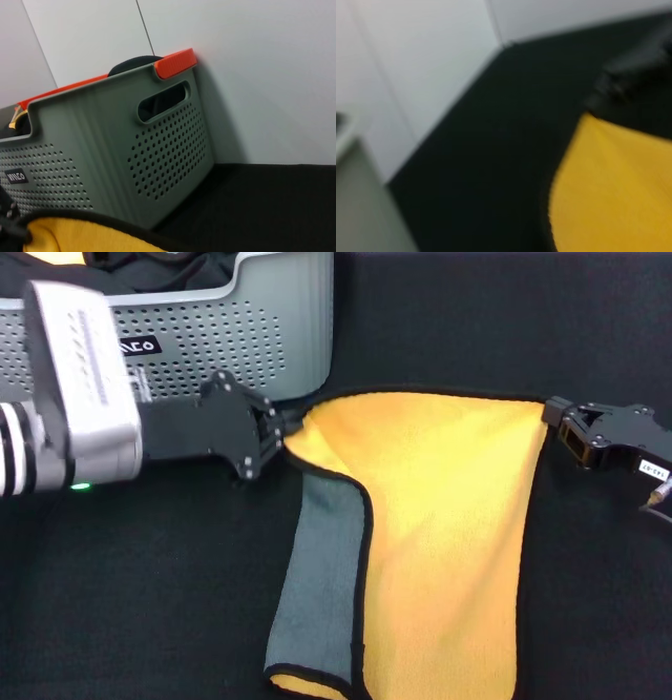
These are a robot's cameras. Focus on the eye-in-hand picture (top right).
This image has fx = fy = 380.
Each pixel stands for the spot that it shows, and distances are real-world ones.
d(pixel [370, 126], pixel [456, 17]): 31 centimeters
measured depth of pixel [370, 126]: 51 centimeters
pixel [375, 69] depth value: 53 centimeters
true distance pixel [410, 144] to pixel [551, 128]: 22 centimeters
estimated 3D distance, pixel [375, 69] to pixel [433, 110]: 13 centimeters
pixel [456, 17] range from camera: 72 centimeters
